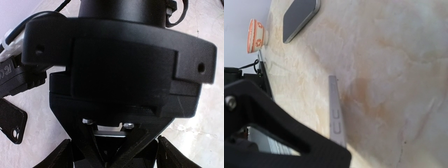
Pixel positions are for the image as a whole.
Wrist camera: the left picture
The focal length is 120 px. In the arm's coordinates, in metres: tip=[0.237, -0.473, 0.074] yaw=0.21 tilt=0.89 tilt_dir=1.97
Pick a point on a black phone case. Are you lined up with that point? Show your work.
Black phone case: at (10, 124)
Where the gripper would land if it went straight down: (113, 145)
Gap right in the picture ~ -0.257 m
Gap up in the picture ~ 0.012 m
Picture right, in the arm's axes = (cos(yaw), sin(yaw)) = (cos(0.21), sin(0.21)) = (0.978, 0.208)
Picture up, in the arm's axes = (-sin(yaw), cos(yaw)) = (-0.208, 0.978)
Move = gap right * picture right + gap up * picture up = -0.257 * (0.978, 0.208) + 0.012 * (-0.208, 0.978) = (-0.254, -0.042) m
New position = tip + move = (0.237, -0.473) + (-0.254, -0.042) = (-0.017, -0.515) m
Length of the move = sqrt((-0.254)**2 + (-0.042)**2) = 0.257 m
Lined up (within 0.02 m)? 0.257 >= 0.02, so no
